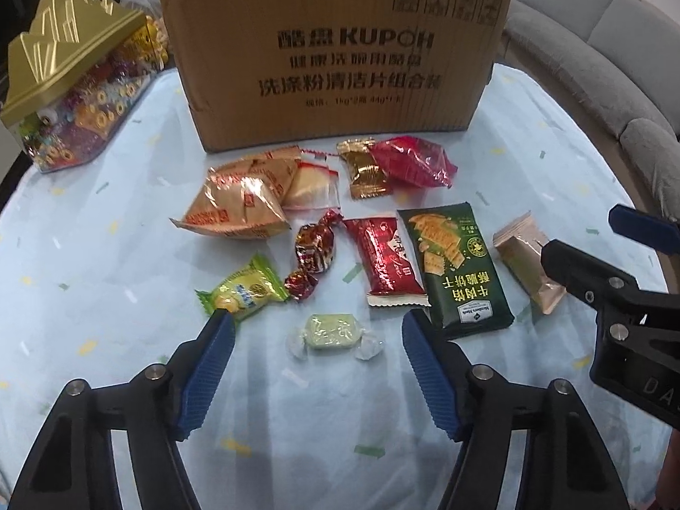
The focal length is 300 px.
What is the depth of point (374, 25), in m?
0.149
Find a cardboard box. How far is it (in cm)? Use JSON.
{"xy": [298, 42], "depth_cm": 15.5}
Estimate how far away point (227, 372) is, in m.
0.135
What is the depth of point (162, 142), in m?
0.237
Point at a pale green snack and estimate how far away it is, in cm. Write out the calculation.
Pixel: (325, 330)
Edges: (303, 331), (362, 330)
Size in the image = √((362 - 303)² + (331 - 330)²) = 59 px
True size ≈ 2.9 cm
Distance from the camera = focal length × true size / size in the image = 300 × 2.9 / 59 = 14.7 cm
